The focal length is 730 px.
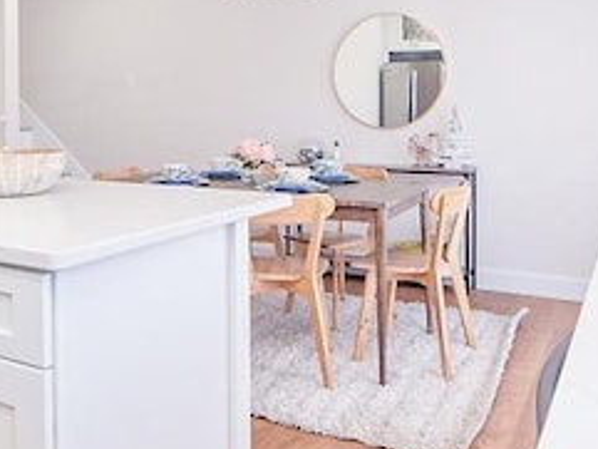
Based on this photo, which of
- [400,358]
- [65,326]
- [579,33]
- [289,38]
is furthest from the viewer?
[289,38]

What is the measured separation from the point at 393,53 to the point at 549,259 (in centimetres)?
153

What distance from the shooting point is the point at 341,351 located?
340 cm

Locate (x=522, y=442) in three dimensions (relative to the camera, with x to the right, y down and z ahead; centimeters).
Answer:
(71, 69, 262)

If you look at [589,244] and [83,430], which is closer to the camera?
[83,430]

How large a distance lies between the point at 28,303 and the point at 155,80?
448cm

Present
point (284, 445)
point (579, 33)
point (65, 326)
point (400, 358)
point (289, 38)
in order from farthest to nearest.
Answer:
point (289, 38) → point (579, 33) → point (400, 358) → point (284, 445) → point (65, 326)

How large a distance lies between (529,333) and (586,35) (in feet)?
5.55

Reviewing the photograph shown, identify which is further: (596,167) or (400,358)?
(596,167)

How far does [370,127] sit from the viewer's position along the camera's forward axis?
4749mm

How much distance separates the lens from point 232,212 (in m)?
1.63

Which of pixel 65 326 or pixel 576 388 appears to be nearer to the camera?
pixel 576 388

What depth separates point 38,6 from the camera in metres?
6.01

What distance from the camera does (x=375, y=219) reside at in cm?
293

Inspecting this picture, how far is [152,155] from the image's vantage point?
5.61 m

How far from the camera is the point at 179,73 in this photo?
5366mm

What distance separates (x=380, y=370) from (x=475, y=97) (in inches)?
83.2

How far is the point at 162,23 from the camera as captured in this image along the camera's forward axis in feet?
17.6

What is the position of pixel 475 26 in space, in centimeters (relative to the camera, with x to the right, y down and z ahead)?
(104, -121, 440)

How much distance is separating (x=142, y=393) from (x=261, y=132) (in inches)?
149

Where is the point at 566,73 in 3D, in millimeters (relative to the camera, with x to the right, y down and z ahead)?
(1495, -879, 4230)

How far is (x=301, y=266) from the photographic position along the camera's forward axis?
3.12 metres

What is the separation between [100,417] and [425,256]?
2156 millimetres
